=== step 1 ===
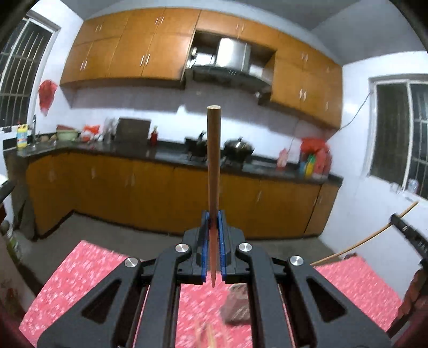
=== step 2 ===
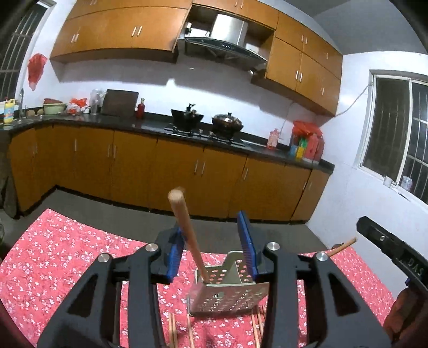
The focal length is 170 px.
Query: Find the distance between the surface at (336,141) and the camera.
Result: roughly 5.3 feet
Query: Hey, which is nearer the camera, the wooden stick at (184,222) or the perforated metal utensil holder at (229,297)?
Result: the wooden stick
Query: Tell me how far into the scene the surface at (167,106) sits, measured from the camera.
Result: roughly 5.4 feet
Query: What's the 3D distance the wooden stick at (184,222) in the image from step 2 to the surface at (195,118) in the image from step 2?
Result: roughly 4.7 feet
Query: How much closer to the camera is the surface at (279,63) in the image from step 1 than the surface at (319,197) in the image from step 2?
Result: 1.2 feet
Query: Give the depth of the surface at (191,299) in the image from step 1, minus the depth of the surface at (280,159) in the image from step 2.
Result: -3.7 feet
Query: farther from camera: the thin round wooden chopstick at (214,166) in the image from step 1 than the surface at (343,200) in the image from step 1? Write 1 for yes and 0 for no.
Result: 0
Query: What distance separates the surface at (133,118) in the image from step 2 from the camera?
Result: roughly 5.0 feet
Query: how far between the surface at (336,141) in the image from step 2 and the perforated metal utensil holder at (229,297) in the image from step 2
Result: roughly 7.1 feet
